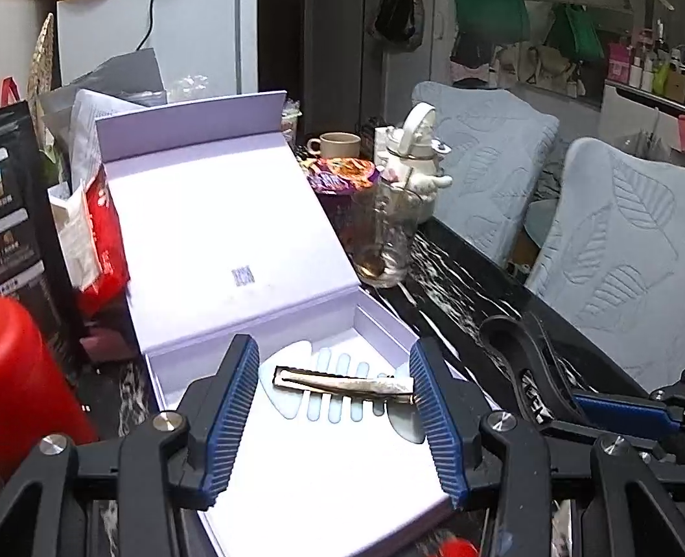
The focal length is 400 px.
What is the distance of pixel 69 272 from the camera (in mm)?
320

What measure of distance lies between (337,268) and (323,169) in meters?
0.215

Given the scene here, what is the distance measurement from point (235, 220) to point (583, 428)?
1.158 ft

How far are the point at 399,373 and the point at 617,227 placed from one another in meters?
0.400

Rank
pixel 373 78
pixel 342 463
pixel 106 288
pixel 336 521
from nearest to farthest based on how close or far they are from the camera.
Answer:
pixel 336 521 < pixel 342 463 < pixel 106 288 < pixel 373 78

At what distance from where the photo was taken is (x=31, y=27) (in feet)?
1.929

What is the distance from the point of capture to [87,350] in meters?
0.343

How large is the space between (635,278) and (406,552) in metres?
0.478

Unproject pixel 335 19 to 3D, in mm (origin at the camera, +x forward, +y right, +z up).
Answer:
(2916, -47, 2231)

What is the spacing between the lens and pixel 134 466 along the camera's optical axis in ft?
0.208

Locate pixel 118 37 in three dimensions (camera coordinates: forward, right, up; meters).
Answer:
(0.689, -0.520, 0.548)

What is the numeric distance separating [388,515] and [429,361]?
8.61 inches

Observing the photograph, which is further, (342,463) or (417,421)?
(342,463)

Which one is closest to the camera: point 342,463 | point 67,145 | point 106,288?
point 342,463

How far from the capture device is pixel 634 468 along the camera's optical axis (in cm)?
5.8

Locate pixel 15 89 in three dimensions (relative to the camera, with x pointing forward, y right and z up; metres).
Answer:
(0.541, -0.677, 0.370)

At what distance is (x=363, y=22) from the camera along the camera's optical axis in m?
2.648

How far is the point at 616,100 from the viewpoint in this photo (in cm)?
128.1

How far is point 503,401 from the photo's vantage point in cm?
35.6

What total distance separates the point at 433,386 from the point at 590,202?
559 mm

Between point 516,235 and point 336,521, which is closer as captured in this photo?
point 336,521

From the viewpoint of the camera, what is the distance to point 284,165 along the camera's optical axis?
444 mm

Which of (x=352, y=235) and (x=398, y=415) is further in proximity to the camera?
(x=352, y=235)
